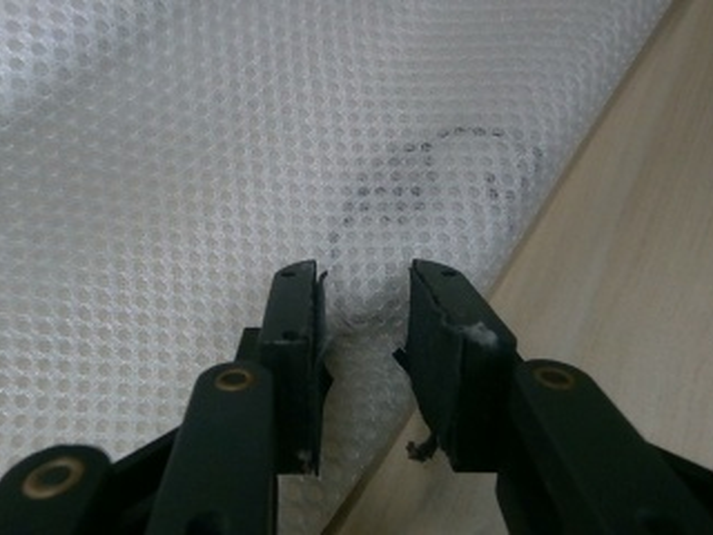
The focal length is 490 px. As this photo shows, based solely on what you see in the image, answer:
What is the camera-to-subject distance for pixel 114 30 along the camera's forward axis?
0.116 m

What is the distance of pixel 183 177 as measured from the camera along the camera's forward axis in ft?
0.373

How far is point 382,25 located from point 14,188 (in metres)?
0.114

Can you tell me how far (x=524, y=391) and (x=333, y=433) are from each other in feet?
0.164

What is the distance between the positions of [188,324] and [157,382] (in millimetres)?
13

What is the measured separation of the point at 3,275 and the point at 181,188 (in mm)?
44

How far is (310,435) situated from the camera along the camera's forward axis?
7.6 centimetres

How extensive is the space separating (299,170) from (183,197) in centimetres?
2.9

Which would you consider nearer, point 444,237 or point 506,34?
point 444,237

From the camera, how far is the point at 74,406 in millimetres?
95

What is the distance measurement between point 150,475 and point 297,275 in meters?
0.044

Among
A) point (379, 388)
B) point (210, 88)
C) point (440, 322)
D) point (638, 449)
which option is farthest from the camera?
point (210, 88)

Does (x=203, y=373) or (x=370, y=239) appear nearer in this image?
(x=203, y=373)

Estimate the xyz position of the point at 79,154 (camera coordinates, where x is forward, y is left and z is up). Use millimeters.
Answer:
(123, 74, 30)

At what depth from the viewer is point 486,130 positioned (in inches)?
4.86

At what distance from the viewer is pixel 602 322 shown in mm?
150

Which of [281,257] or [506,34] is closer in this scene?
[281,257]

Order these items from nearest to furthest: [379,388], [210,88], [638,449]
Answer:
[638,449] < [379,388] < [210,88]

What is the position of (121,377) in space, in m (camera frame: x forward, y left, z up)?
(0.098, 0.049, -0.023)

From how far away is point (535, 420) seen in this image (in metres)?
0.061

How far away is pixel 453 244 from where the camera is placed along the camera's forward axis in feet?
0.363

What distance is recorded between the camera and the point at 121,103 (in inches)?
4.93

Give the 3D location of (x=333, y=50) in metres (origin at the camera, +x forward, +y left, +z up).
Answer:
(0.131, 0.007, 0.059)
